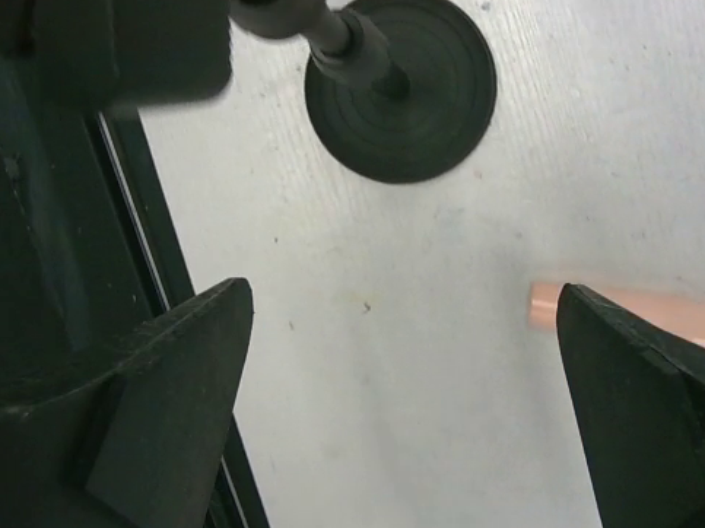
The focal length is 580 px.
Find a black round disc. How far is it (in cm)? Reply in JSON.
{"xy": [409, 139], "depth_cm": 32.7}
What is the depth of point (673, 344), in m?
0.100
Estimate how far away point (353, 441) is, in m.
0.365
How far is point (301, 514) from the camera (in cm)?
37.6
